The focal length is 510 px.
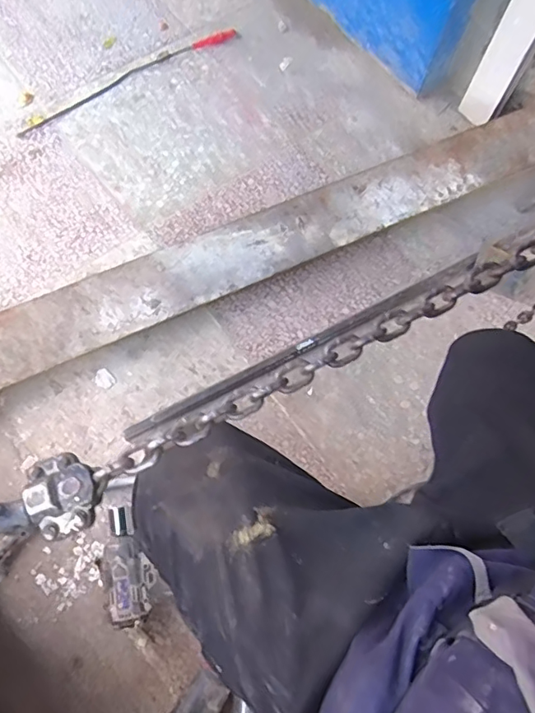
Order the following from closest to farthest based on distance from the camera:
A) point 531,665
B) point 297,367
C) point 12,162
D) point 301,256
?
point 531,665 < point 297,367 < point 301,256 < point 12,162

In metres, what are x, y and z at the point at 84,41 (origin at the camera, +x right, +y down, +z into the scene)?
(-0.439, -0.755, 1.230)

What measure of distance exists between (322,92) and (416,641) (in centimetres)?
116.3

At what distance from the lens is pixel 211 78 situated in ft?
3.96

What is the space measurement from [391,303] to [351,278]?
103 mm

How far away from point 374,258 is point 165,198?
44.7cm

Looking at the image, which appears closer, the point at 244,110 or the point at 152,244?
the point at 152,244

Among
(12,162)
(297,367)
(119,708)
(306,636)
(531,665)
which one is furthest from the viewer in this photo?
(12,162)

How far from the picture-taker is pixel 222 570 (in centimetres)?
48.7

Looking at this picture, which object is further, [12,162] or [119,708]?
[12,162]

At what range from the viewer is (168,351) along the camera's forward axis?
0.94 meters

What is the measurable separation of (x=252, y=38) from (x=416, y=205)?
0.65m

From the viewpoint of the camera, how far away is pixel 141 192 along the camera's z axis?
3.522ft

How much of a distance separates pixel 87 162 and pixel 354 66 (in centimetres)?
68.2

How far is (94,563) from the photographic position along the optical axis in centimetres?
81.4

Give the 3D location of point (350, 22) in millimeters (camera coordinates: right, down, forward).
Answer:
(201, -811, 1247)

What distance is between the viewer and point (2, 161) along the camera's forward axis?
1.09m

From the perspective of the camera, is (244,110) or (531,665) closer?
(531,665)

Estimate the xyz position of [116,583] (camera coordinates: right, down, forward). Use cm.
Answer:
(-21.6, 32.4, 73.4)

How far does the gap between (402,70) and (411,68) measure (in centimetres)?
2.0

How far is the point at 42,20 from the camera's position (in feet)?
4.09

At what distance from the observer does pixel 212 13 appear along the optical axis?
4.278ft

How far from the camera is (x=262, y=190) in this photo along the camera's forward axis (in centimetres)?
108.7
